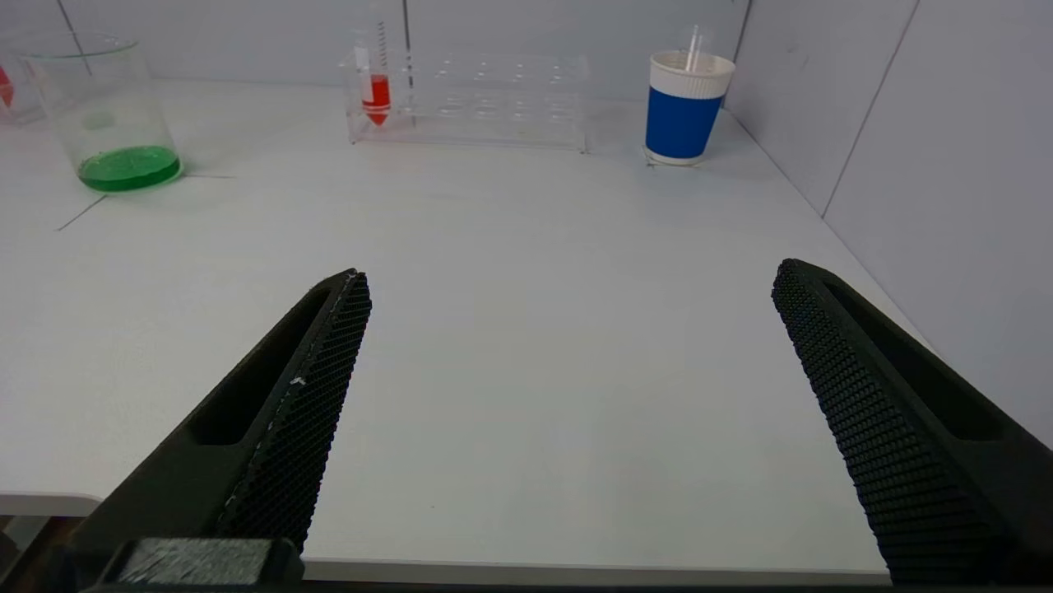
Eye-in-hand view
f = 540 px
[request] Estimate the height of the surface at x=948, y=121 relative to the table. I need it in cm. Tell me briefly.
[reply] Measured up from the table, the surface at x=948, y=121 is at 11.1 centimetres.
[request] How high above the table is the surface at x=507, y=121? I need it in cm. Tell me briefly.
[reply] Measured up from the table, the surface at x=507, y=121 is at 2.5 centimetres.
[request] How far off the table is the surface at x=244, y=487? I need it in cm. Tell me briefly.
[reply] The surface at x=244, y=487 is 14.7 centimetres above the table.
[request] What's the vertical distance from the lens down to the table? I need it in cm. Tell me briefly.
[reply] The camera is 21.2 centimetres above the table.
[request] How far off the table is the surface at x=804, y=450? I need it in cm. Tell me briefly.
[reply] The surface at x=804, y=450 is 0.0 centimetres above the table.
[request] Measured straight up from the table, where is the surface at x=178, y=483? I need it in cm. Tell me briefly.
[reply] Relative to the table, the height of the surface at x=178, y=483 is 14.8 centimetres.
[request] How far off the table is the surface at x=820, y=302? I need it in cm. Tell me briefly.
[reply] Relative to the table, the height of the surface at x=820, y=302 is 15.0 centimetres.
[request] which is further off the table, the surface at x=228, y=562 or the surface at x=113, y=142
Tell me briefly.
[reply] Of the surface at x=228, y=562 and the surface at x=113, y=142, the surface at x=228, y=562 is higher.
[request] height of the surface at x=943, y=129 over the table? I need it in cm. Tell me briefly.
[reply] The surface at x=943, y=129 is 10.6 centimetres above the table.
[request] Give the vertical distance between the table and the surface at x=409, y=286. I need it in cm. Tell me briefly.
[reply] Relative to the table, the height of the surface at x=409, y=286 is 0.0 centimetres.
